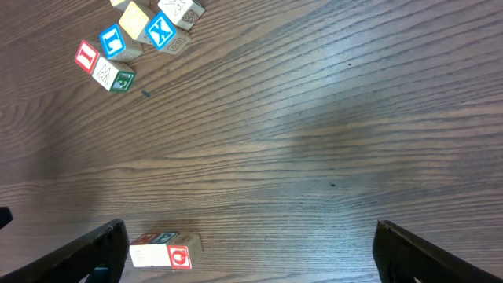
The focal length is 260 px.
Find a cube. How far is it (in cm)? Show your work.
Position in the image: (170, 38)
Opposite edges: (156, 47), (174, 26)
Span in the image = √((174 − 156)² + (47 − 26)²) = 28 px
Real span ≈ 2.9 cm
Depth = focal length × real span / span in the image = 260 × 2.9 / 28 = 26.9 cm
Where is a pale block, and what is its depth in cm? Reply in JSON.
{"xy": [137, 16], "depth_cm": 27.1}
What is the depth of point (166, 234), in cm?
33.9
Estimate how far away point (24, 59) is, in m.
0.38
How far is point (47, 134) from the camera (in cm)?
38.6
